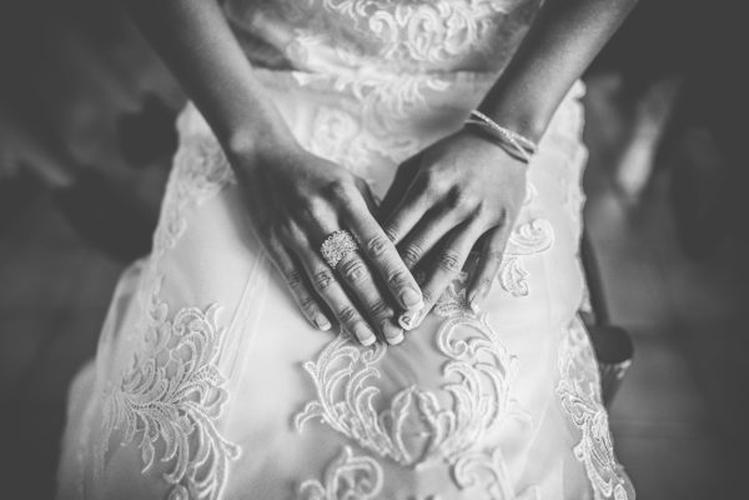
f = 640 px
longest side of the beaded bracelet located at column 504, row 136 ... 2.4 inches.
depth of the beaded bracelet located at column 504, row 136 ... 20.3 inches.
